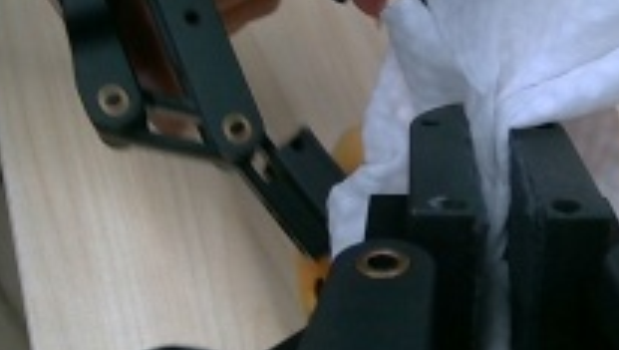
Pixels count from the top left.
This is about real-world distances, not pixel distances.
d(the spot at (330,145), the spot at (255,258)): 0.054 meters
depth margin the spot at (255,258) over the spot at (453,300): 0.161 meters
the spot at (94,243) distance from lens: 0.241 meters
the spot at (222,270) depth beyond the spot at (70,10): 0.104 meters
